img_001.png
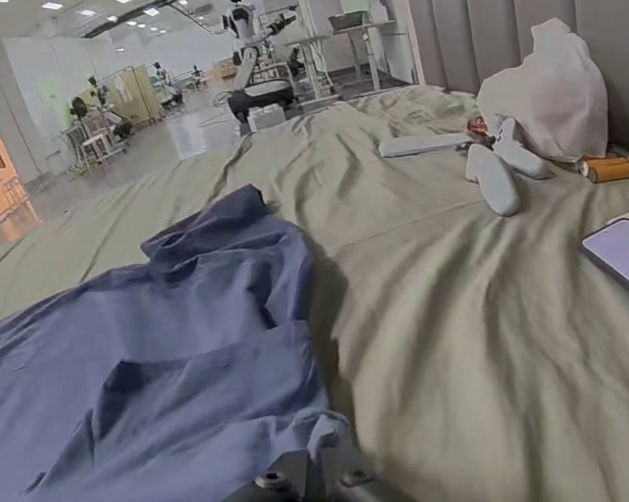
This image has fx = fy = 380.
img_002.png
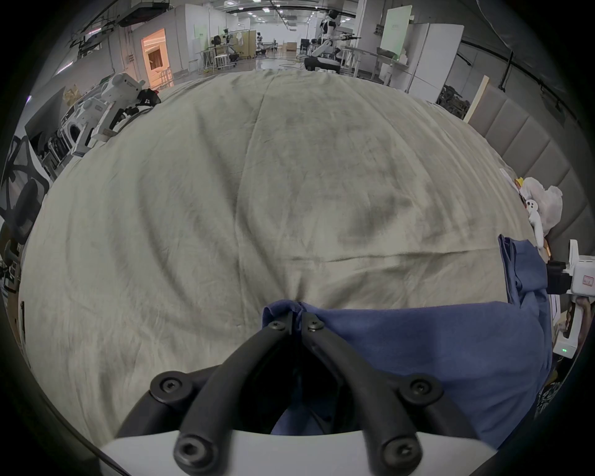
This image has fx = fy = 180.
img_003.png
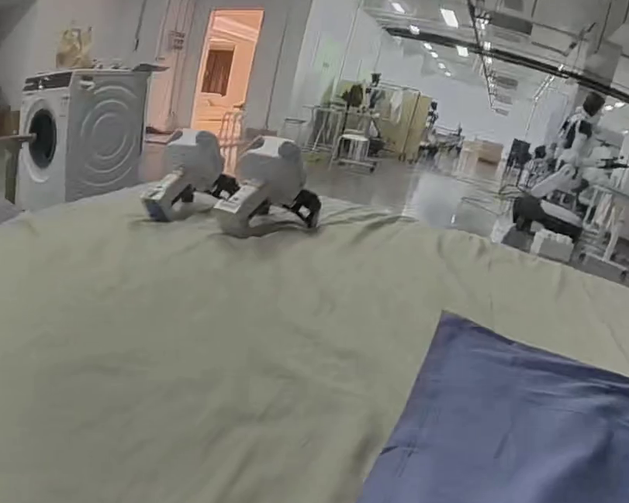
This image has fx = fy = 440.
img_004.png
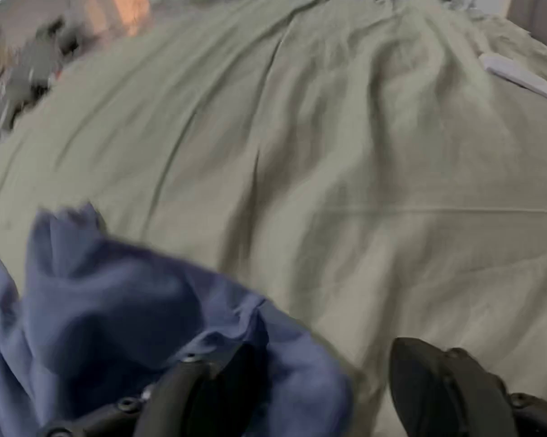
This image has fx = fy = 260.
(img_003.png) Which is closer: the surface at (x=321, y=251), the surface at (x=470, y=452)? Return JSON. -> {"result": "surface at (x=470, y=452)"}
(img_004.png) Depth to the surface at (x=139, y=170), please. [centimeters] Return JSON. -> {"result_cm": 18}
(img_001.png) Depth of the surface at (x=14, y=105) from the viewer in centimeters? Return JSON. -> {"result_cm": 513}
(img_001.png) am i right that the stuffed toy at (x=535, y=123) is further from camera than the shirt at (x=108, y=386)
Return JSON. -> {"result": true}
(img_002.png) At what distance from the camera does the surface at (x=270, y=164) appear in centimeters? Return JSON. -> {"result_cm": 15}
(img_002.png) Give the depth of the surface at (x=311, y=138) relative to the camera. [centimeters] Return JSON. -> {"result_cm": 18}
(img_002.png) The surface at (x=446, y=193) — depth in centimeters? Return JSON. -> {"result_cm": 16}
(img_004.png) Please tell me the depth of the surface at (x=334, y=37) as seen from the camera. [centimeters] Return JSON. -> {"result_cm": 26}
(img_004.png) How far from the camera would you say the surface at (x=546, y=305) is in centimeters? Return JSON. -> {"result_cm": 8}
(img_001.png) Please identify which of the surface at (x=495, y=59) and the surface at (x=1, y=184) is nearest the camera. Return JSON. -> {"result": "surface at (x=495, y=59)"}
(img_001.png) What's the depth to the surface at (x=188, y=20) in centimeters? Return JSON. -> {"result_cm": 625}
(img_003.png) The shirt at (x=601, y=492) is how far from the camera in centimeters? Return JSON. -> {"result_cm": 25}
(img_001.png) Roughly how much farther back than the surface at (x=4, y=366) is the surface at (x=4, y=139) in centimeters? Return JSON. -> {"result_cm": 490}
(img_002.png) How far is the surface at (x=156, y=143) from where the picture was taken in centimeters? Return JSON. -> {"result_cm": 17}
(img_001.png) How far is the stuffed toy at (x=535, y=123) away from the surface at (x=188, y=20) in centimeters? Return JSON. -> {"result_cm": 769}
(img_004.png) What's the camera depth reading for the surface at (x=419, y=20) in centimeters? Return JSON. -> {"result_cm": 29}
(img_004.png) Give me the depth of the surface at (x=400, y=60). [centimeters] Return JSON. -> {"result_cm": 21}
